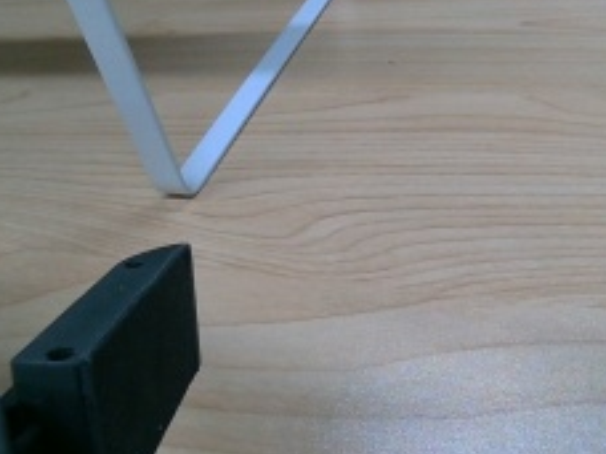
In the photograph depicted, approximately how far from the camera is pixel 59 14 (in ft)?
1.51

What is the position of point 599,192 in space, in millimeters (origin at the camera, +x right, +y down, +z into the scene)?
(111, -13, 207)

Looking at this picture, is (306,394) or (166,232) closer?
(306,394)

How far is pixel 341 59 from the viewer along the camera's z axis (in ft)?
1.06

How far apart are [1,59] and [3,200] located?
0.582ft

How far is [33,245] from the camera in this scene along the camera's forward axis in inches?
9.89

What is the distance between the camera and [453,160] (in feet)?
0.78

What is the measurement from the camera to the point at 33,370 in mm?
67

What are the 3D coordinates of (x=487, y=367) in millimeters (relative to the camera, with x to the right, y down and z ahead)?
(54, 41, 163)

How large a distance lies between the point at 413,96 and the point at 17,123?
0.723 feet

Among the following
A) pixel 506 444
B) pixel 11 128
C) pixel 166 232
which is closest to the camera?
pixel 506 444

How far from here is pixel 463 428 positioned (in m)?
0.15

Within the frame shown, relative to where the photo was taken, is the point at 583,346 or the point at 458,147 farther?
the point at 458,147

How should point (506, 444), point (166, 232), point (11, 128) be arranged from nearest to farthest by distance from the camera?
point (506, 444) → point (166, 232) → point (11, 128)

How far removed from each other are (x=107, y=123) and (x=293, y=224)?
14.5 cm

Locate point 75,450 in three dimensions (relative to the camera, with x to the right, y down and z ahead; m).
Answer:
(-0.026, 0.026, 0.069)

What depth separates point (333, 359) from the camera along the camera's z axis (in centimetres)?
17.6

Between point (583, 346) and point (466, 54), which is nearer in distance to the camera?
point (583, 346)

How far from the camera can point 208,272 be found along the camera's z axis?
217 millimetres

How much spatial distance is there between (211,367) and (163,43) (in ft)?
0.86

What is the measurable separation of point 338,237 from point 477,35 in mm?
169

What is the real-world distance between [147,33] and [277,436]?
0.32 m

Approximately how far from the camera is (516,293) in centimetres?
18.1
